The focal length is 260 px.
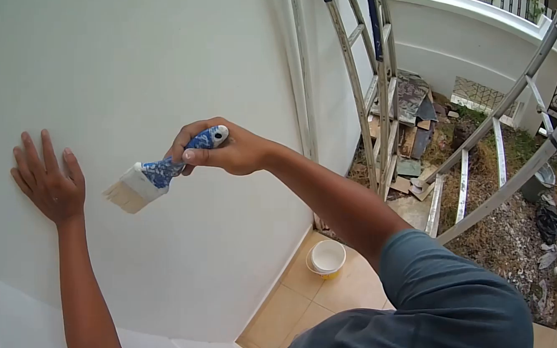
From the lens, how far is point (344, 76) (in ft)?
4.427

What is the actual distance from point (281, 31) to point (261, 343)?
1.517 m

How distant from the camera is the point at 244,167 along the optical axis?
313mm

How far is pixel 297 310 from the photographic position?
4.449 ft

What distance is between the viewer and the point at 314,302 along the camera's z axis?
1388mm

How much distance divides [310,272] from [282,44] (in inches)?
47.61

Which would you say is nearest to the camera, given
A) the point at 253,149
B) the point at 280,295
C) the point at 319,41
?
the point at 253,149

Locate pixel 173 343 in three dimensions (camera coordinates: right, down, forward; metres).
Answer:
(-0.340, 0.585, 0.684)

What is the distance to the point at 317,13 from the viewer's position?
0.843 metres

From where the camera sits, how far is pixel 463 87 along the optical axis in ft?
10.861

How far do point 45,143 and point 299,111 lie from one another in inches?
31.35

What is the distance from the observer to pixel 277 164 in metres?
0.331

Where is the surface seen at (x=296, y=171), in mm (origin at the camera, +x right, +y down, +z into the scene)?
(24, -4, 341)

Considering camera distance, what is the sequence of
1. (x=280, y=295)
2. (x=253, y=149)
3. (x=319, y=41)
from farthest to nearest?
(x=280, y=295) > (x=319, y=41) > (x=253, y=149)

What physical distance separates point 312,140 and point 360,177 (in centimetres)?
105.2

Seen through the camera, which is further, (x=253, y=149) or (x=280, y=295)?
(x=280, y=295)

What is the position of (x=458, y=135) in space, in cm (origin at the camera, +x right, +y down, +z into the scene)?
(143.9, -28.9, 164.7)

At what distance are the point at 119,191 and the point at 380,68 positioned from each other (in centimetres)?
92.4

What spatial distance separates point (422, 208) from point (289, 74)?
1444 mm

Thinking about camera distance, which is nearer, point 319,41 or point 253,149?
point 253,149

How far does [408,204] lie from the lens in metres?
1.714

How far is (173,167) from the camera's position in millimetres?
313
